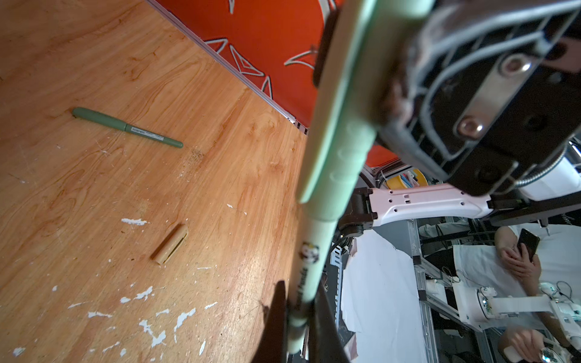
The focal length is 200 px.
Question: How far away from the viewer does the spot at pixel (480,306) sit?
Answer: about 0.745 meters

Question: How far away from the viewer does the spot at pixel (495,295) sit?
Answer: about 0.826 meters

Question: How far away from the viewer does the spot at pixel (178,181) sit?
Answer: about 0.340 meters

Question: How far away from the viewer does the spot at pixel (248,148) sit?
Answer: about 0.456 meters

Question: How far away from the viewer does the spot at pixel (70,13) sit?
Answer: about 0.328 meters

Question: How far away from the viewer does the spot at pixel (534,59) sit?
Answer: about 0.065 meters

